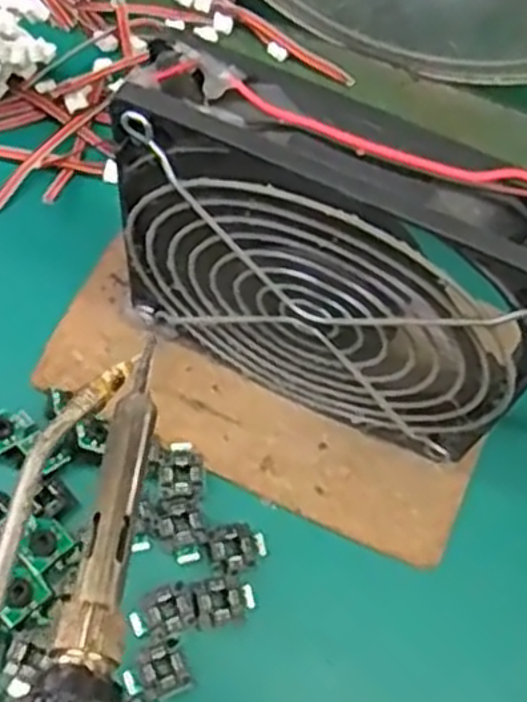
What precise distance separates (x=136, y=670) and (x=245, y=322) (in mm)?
105

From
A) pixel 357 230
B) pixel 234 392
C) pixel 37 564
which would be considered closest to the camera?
pixel 357 230

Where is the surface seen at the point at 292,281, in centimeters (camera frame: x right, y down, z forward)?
(0.7, -1.9, 24.3)

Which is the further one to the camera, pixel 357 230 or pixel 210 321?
pixel 210 321

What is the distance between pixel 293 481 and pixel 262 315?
6.3 centimetres

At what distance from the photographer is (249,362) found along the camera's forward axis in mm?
296

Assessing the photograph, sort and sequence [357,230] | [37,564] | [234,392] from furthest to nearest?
[234,392]
[37,564]
[357,230]

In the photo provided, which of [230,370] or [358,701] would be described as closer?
[358,701]

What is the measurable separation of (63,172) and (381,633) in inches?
7.66

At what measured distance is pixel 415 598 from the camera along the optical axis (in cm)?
28.8

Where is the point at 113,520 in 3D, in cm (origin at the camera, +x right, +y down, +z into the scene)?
(-2.7, 3.0, 16.4)

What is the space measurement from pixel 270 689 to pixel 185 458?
72mm

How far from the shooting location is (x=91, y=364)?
0.309m

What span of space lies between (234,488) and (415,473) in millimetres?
59

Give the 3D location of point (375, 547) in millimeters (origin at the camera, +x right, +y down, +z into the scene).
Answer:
(35, 61, 293)

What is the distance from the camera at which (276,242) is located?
0.232 meters

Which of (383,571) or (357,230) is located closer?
(357,230)

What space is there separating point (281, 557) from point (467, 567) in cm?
5.8

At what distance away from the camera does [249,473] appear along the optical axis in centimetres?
29.8

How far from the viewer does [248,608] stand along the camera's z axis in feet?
0.925

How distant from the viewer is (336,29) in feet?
1.211

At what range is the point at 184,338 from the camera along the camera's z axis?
1.029ft

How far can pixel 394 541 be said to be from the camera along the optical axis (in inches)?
11.57
